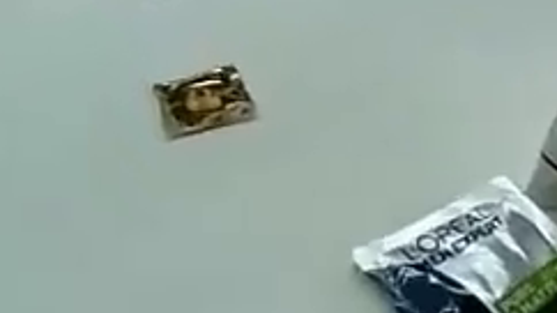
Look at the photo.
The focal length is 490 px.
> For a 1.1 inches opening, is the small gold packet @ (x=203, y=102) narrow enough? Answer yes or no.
no
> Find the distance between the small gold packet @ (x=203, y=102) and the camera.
~13.1 inches
